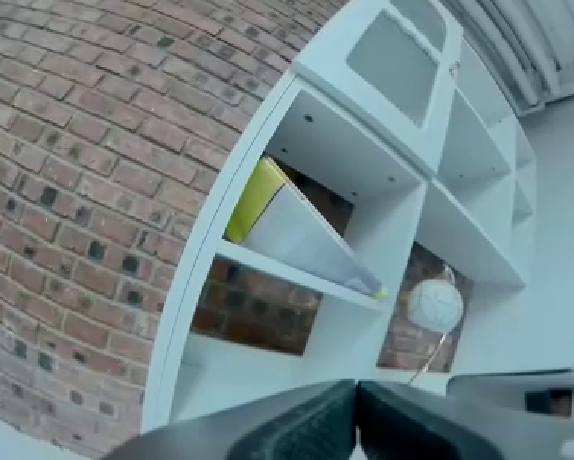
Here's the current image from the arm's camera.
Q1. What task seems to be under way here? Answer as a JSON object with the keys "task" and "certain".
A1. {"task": "placing a book on a shelf or taking one from it", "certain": false}

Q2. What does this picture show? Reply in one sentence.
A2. A gripper's dark fingers are in front of a white shelving unit against a brick wall, with a thin yellow-green and grey book-like item leaning in one compartment and a round white object in another.

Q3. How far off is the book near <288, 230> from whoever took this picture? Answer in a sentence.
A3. The book near <288, 230> is at a depth of 35.2 cm.

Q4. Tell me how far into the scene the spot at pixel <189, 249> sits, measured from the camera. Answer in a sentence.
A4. From the lens, the spot at pixel <189, 249> is about 25.0 cm away.

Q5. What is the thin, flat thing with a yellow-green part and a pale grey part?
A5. It looks like a book or magazine

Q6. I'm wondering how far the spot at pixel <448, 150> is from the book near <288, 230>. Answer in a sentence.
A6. In the real scene, the book near <288, 230> and the spot at pixel <448, 150> are separated by 65.9 cm, point to point.

